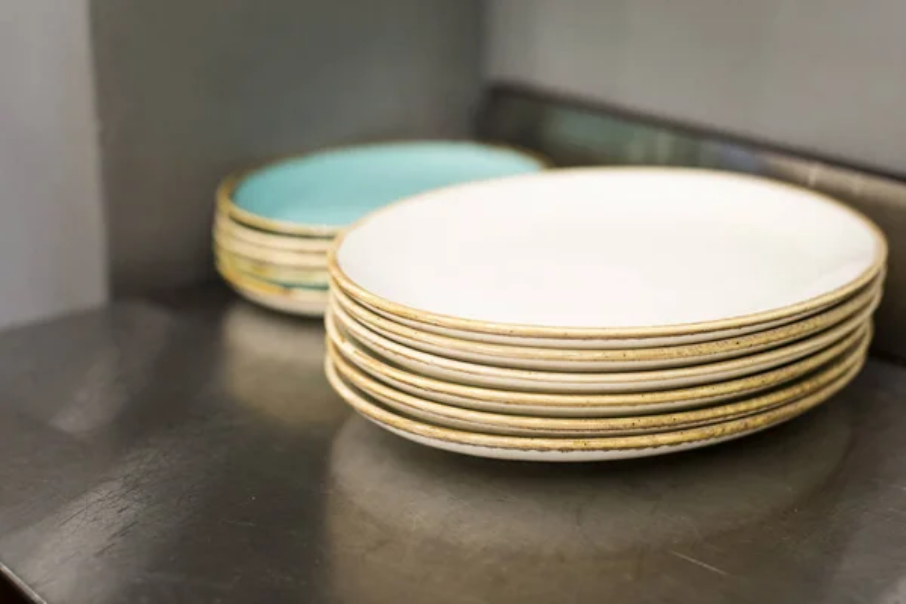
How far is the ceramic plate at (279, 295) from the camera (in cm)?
105.7
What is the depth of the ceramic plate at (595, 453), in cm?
77.0
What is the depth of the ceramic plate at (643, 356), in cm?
75.0
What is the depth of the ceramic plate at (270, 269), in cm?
104.2
